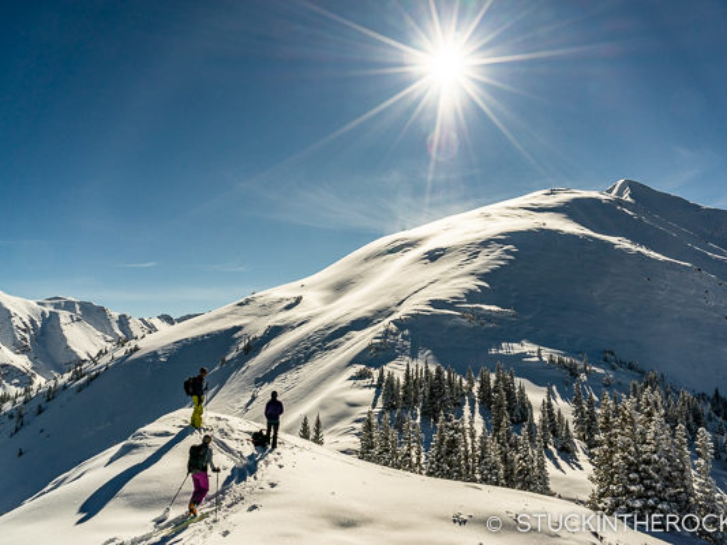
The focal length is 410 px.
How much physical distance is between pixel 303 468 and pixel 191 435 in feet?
18.1

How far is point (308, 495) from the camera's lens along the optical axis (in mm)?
14572

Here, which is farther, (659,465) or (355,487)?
(659,465)

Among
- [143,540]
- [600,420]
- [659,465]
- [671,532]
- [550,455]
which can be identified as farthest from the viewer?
[550,455]

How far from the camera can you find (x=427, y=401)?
255 feet

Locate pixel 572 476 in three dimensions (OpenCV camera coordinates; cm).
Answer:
(2917, 2873, 5528)

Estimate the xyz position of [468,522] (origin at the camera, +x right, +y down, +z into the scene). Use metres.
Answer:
(3.37, 8.04, 12.77)

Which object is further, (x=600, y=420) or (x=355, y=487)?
(x=600, y=420)

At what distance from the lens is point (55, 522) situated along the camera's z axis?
13.6 meters

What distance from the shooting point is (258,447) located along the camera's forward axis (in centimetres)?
1979

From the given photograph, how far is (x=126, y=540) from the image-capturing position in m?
11.8

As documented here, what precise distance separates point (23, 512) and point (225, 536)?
9051 millimetres

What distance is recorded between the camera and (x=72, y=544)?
11.6 metres

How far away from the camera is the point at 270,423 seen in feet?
65.7

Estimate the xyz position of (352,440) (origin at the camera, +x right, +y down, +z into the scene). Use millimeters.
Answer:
(-1561, 26367, 62911)

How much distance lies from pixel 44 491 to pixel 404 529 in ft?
61.3

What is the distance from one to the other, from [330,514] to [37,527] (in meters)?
9.23

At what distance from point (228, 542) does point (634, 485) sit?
21.8 meters

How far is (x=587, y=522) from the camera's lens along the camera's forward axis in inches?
532

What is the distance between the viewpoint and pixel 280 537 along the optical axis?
35.9 feet

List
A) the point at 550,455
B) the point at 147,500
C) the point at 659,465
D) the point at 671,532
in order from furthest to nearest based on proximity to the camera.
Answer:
the point at 550,455
the point at 659,465
the point at 671,532
the point at 147,500

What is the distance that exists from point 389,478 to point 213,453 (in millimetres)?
7792

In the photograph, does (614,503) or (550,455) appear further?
(550,455)
